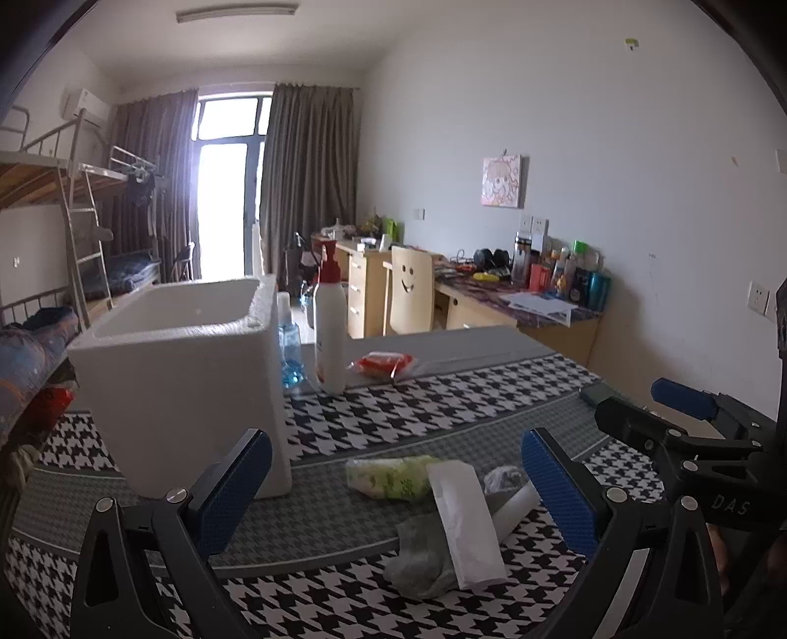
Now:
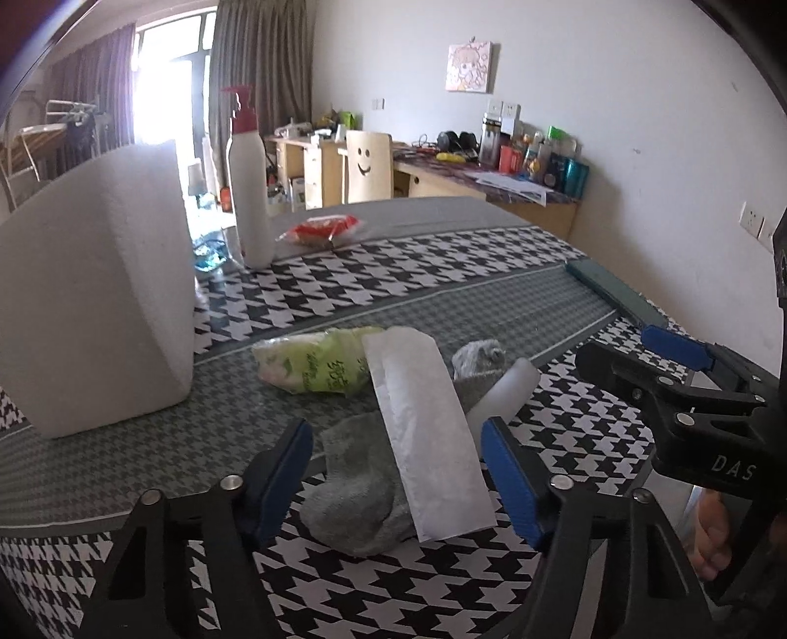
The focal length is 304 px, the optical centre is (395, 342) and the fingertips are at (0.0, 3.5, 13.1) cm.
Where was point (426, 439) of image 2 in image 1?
[468, 527]
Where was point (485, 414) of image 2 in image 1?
[504, 516]
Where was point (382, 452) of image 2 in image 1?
[436, 538]
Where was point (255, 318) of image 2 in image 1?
[337, 438]
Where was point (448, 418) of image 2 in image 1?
[482, 516]
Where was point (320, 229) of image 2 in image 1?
[383, 365]
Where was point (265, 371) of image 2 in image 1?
[356, 483]
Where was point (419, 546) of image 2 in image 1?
[457, 595]
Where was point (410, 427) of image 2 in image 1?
[459, 522]
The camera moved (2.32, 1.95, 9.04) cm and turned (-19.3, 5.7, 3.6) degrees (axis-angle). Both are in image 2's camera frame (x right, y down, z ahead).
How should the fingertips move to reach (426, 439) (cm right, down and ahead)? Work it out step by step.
In image 1: (468, 527)
Lens distortion: too large to triangulate
Depth ≈ 11.5 cm
Right of the camera = (x - centre x) · depth / focal length = (426 - 395) · 11.5 / 304 = 1.2 cm
Down from the camera = (y - centre y) · depth / focal length = (439 - 342) · 11.5 / 304 = 3.7 cm
Offset = (right, down, depth) - fingertips = (1.2, 3.7, 11.5) - (0.0, 3.5, 13.1) = (1.2, 0.2, -1.6) cm
Would closing now pinch that exact spot? yes
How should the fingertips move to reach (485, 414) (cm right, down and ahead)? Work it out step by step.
In image 1: (504, 516)
Lens distortion: too large to triangulate
Depth ≈ 15.1 cm
Right of the camera ≈ 4.7 cm
Down from the camera ≈ 3.8 cm
Offset = (right, down, depth) - fingertips = (4.7, 3.8, 15.1) - (0.0, 3.5, 13.1) = (4.7, 0.3, 2.0) cm
Would closing now pinch that exact spot? no
